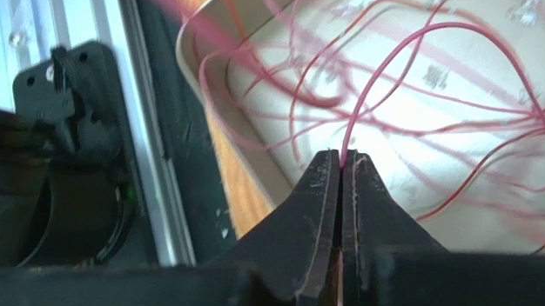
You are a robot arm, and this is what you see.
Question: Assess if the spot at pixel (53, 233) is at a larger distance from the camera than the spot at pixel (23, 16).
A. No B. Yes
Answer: A

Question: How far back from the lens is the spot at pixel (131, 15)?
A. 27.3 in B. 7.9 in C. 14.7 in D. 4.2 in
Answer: C

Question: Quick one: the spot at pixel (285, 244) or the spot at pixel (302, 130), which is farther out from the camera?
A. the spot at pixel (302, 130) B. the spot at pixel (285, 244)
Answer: A

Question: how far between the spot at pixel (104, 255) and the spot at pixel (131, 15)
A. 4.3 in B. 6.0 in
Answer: B

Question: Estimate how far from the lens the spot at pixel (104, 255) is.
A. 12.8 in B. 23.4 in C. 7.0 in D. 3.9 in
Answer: A

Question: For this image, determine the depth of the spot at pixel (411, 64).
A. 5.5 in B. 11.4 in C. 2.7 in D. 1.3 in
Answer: B

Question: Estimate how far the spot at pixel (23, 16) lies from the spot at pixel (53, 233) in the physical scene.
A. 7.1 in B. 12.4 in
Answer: A

